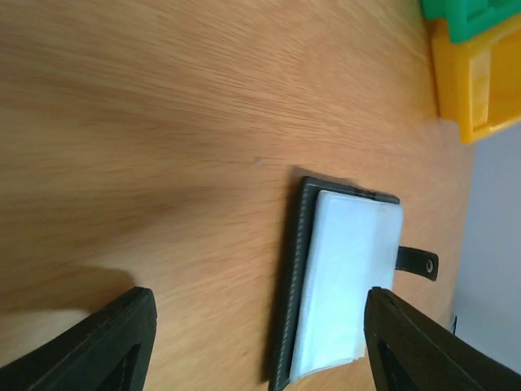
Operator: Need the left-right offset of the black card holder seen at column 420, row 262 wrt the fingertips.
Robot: 12.7 cm right
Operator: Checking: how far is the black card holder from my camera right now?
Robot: 25.3 cm
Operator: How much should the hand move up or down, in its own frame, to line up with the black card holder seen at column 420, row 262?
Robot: 8.8 cm down
